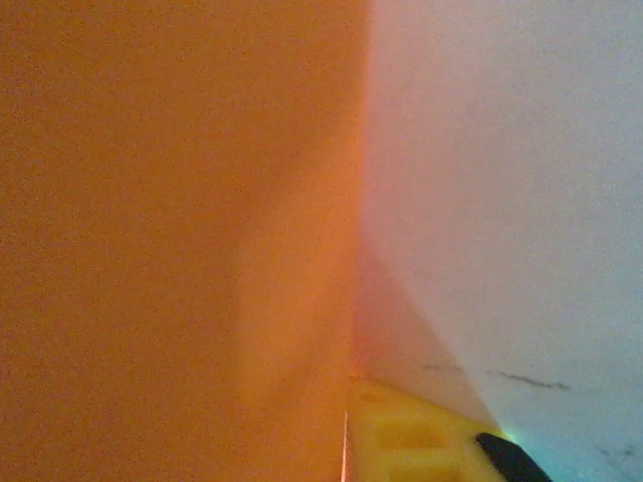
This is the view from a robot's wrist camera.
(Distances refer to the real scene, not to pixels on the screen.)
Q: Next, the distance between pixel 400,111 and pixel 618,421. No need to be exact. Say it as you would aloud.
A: two inches
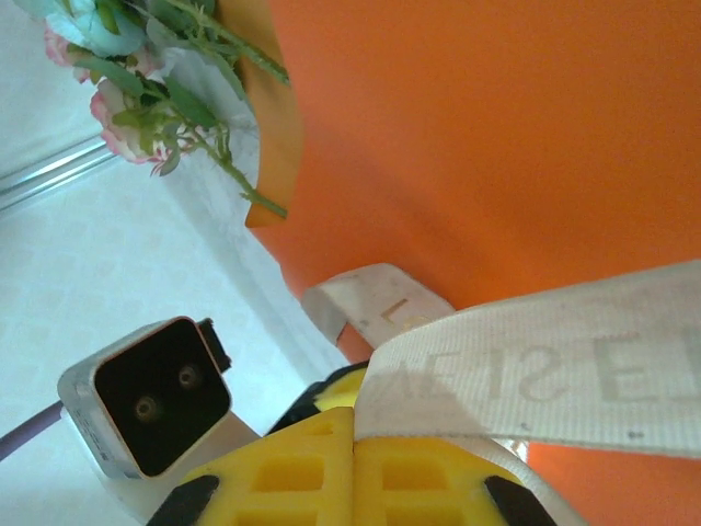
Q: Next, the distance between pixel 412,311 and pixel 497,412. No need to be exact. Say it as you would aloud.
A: three inches
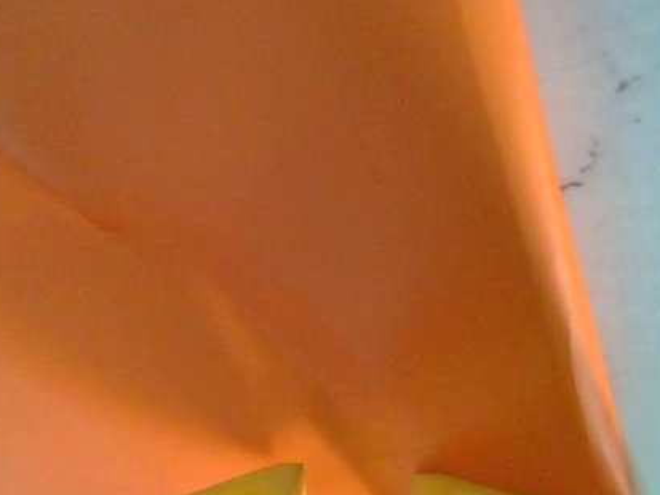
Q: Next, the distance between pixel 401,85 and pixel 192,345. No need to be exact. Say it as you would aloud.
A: two inches
